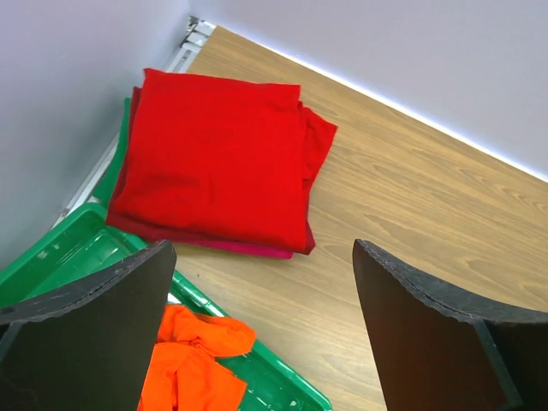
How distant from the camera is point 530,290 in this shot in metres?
0.550

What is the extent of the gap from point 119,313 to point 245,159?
0.308 metres

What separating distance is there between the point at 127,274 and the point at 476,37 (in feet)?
1.854

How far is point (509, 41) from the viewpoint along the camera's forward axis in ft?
1.523

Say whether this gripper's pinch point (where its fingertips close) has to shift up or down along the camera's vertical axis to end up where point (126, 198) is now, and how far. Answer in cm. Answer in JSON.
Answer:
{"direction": "up", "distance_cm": 2.9}

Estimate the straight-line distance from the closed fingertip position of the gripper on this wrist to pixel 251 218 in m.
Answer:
0.227

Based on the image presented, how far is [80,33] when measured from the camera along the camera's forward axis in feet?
1.135

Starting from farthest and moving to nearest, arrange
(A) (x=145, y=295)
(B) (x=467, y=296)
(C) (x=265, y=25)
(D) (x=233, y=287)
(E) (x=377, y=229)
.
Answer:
1. (C) (x=265, y=25)
2. (E) (x=377, y=229)
3. (D) (x=233, y=287)
4. (A) (x=145, y=295)
5. (B) (x=467, y=296)

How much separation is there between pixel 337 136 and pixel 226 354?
15.35 inches

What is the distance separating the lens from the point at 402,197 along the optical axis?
0.559 metres

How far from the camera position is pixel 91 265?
41.4cm

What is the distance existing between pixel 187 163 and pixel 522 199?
0.609m

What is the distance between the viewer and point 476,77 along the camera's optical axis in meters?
0.527

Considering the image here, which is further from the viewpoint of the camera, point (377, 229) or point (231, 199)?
point (377, 229)

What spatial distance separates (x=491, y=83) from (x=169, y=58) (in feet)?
1.741

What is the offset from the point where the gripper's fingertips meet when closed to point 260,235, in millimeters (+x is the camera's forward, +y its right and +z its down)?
(231, -12, 13)

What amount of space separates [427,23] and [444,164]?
9.49 inches

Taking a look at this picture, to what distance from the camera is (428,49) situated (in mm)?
514

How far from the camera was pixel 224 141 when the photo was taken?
1.287 feet

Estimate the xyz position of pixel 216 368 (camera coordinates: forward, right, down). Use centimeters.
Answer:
(35.1, -6.3, 16.7)

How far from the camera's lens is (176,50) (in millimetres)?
584

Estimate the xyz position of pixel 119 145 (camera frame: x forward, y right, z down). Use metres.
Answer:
(0.469, -0.221, -0.091)

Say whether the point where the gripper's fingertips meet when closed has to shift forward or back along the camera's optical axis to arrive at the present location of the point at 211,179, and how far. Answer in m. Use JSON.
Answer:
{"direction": "forward", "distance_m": 0.223}

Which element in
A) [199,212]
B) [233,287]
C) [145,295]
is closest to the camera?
[145,295]

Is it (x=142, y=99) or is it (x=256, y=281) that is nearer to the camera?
(x=142, y=99)

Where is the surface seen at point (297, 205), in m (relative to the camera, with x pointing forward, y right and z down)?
(0.396, 0.025, -0.005)

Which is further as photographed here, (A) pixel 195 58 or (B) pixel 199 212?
(A) pixel 195 58
